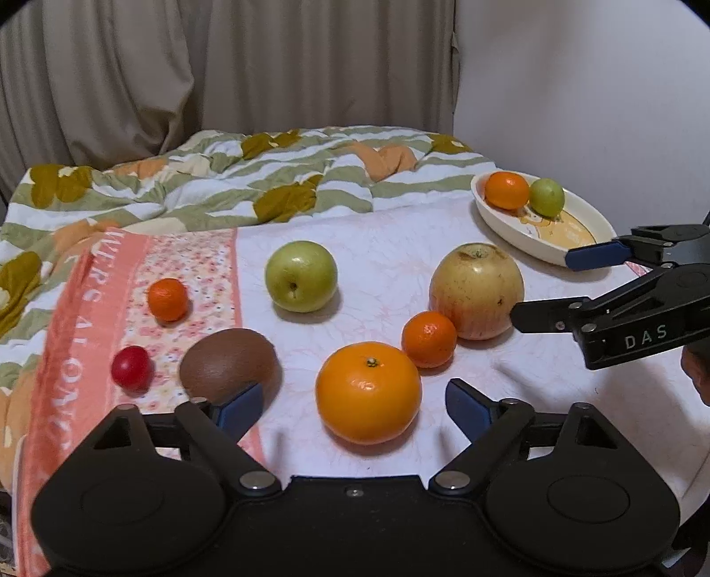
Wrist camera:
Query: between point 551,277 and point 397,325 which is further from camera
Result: point 551,277
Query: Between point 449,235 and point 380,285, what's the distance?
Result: 11.4cm
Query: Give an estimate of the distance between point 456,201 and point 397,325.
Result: 23.2cm
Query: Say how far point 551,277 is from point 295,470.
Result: 29.3cm
